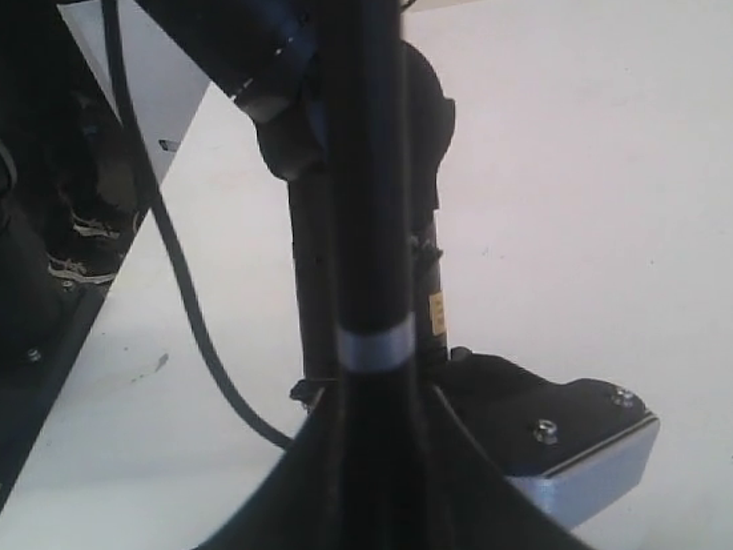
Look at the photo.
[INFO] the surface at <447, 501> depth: 80 mm
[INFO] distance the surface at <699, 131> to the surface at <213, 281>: 442 mm
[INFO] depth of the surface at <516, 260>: 477 mm
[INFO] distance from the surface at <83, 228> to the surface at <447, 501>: 3049 mm
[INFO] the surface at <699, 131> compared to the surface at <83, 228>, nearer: The surface at <699, 131>
